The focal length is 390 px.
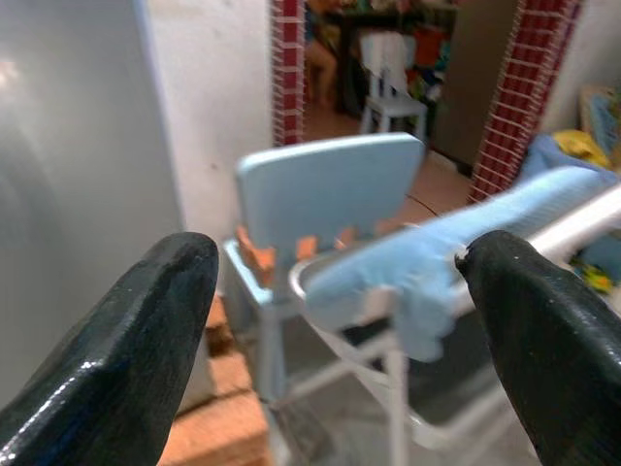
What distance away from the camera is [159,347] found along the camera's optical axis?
2.72 inches

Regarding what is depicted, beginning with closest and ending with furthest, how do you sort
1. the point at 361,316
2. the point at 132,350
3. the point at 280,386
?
the point at 132,350 → the point at 361,316 → the point at 280,386

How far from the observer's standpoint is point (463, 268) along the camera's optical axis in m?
0.105

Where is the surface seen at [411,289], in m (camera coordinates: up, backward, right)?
(-0.060, -0.392, 0.101)

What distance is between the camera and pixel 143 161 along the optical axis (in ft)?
1.596

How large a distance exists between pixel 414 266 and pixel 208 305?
333 mm

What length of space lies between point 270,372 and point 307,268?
328mm

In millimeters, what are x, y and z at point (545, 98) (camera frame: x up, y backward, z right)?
(424, -1272, 764)

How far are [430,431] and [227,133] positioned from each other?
29.18 inches

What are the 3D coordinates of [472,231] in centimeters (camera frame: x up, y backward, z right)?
(-0.2, -44.0, 18.1)

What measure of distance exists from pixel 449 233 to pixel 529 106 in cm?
110.7

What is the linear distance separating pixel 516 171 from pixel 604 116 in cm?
33.3

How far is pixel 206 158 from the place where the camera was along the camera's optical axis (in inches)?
37.17

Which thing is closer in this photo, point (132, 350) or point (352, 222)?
point (132, 350)

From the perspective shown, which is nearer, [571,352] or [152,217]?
[571,352]

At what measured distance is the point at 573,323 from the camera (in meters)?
0.064

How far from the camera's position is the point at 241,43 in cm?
86.8

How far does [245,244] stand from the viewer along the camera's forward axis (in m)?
0.954

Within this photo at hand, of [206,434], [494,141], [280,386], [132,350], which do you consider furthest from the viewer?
[494,141]

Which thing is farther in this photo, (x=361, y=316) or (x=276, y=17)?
(x=276, y=17)

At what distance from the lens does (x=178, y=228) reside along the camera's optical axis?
55.3cm

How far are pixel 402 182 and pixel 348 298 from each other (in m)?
0.432

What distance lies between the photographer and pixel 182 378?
80mm
